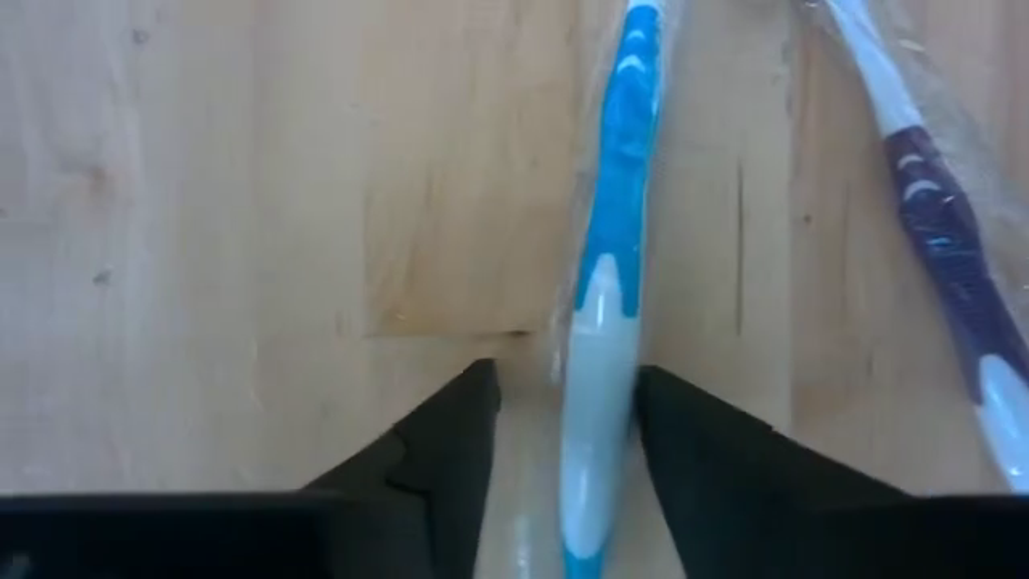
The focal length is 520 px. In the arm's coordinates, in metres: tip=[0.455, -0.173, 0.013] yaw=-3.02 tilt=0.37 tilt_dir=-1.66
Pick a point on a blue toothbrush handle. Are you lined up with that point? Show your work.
Blue toothbrush handle: at (610, 306)
Spot straight below the gripper: (567, 385)
Offset right in the image: about 0.003 m
Offset up in the image: about 0.017 m
Image right, in the arm's axes = (cos(yaw), sin(yaw)) = (cos(-3.02), sin(-3.02)) = (-0.993, -0.121)
Image up, in the arm's axes = (-sin(yaw), cos(yaw)) = (0.121, -0.993)
Move = offset right * image right + offset up * image up = 0.003 * (-0.993, -0.121) + 0.017 * (0.121, -0.993) = (-0.001, -0.017) m
Target = tip + move = (0.455, -0.173) + (-0.001, -0.017) = (0.454, -0.190) m
Distance to move = sqrt((-0.001)^2 + (-0.017)^2) = 0.017 m
Lined up (within 0.02 m)? 0.017 < 0.02, so yes
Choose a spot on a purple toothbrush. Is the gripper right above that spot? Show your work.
Purple toothbrush: at (936, 242)
Spot straight below the gripper: (567, 385)
Offset right in the image: about 0.063 m
Offset up in the image: about 0.029 m
Image right, in the arm's axes = (cos(yaw), sin(yaw)) = (cos(-3.02), sin(-3.02)) = (-0.993, -0.121)
Image up, in the arm's axes = (-sin(yaw), cos(yaw)) = (0.121, -0.993)
Move = offset right * image right + offset up * image up = 0.063 * (-0.993, -0.121) + 0.029 * (0.121, -0.993) = (-0.059, -0.036) m
Target = tip + move = (0.455, -0.173) + (-0.059, -0.036) = (0.396, -0.209) m
Distance to move = sqrt((-0.059)^2 + (-0.036)^2) = 0.069 m
Lined up (within 0.02 m)? 0.069 >= 0.02, so no
